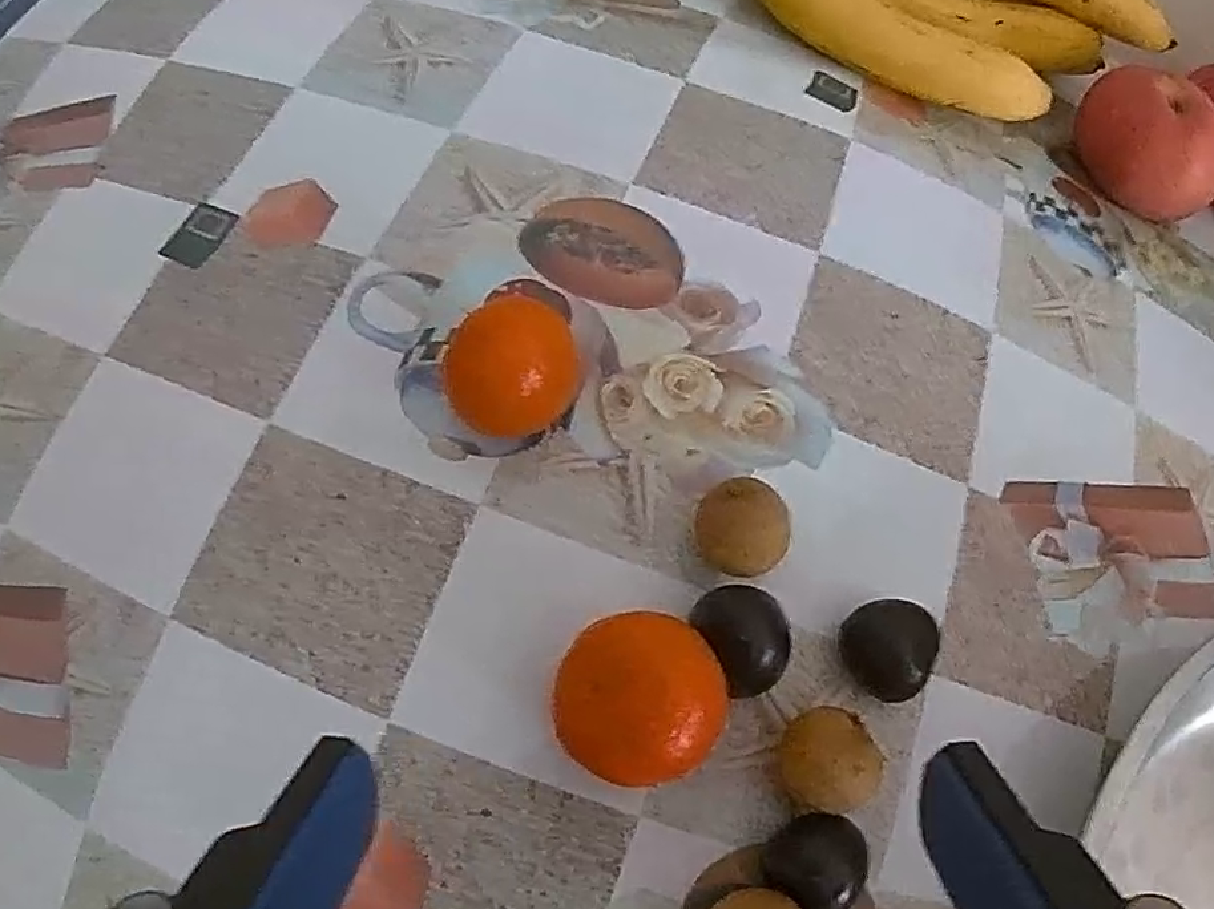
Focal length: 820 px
- camera to the orange at (637, 687) distance pls
Roughly is fine. Answer in a sentence.
- The orange at (637, 687) lies at roughly 17 cm from the camera.
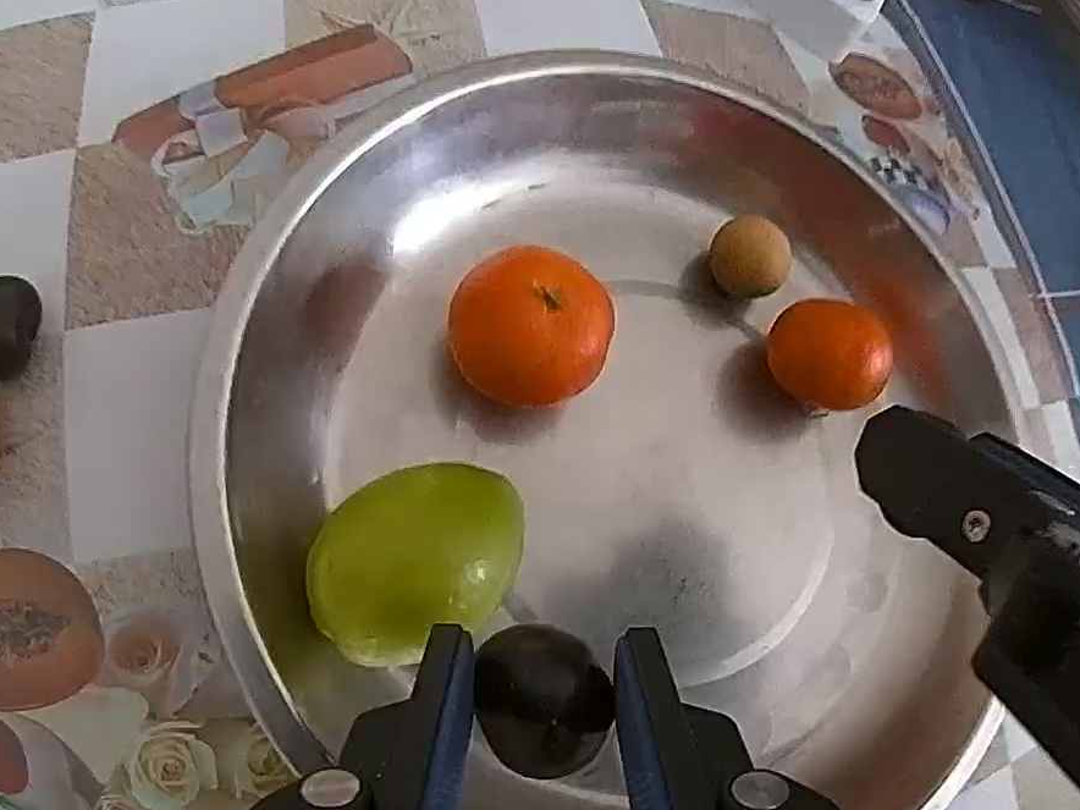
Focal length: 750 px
- camera to the dark fruit at (545, 699) distance pls
Roughly is fine. Answer in a sentence.
- The dark fruit at (545, 699) lies at roughly 12 cm from the camera.
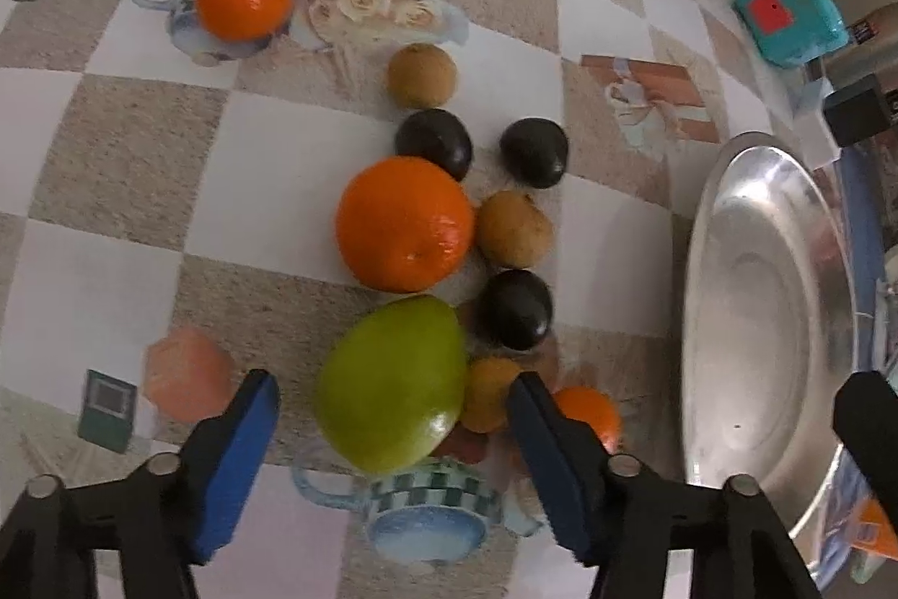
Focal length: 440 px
- camera to the green fruit at (391, 384) distance pls
Roughly is fine. Answer in a sentence.
- The green fruit at (391, 384) lies at roughly 11 cm from the camera.
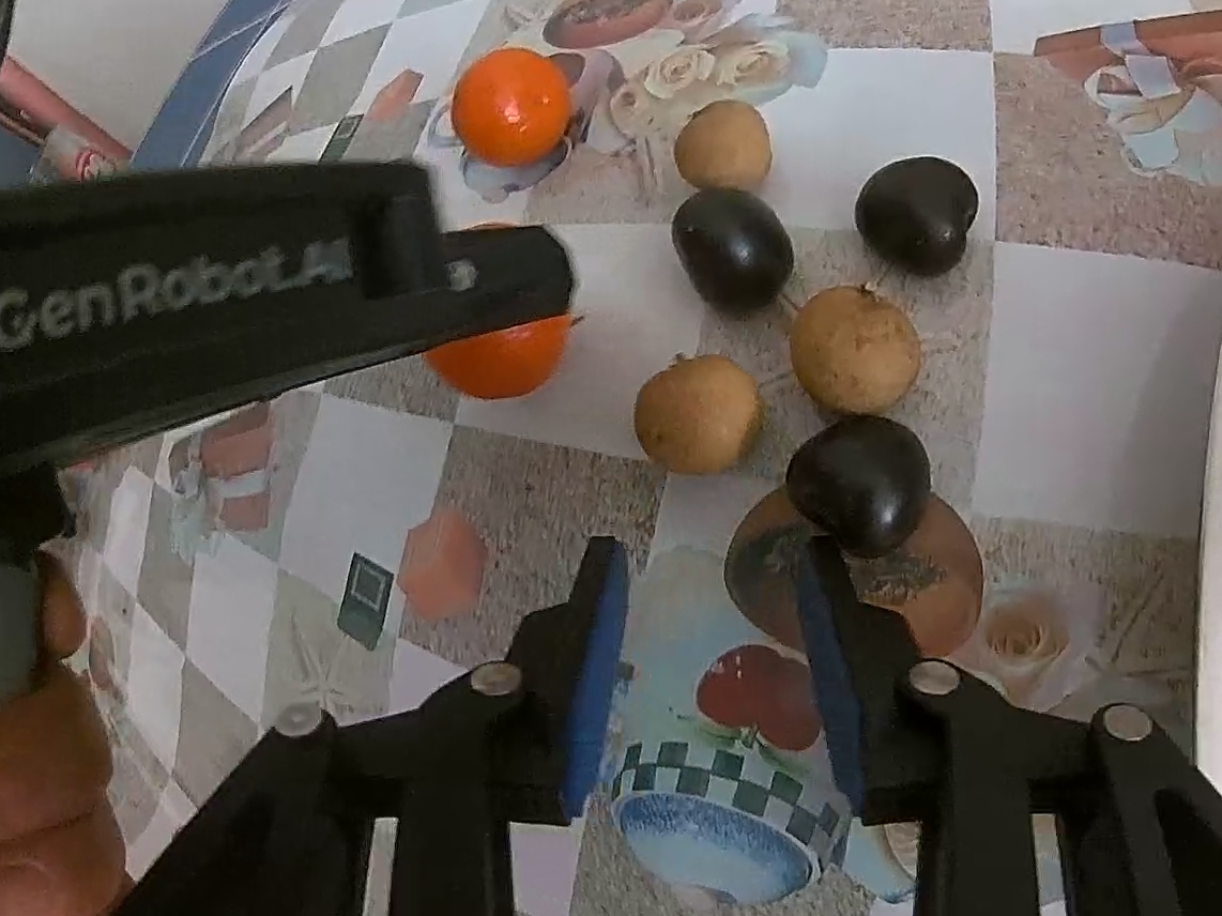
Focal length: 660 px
- camera to the dark fruit at (914, 214) distance pls
Roughly is fine. Answer in a sentence.
- The dark fruit at (914, 214) lies at roughly 13 cm from the camera.
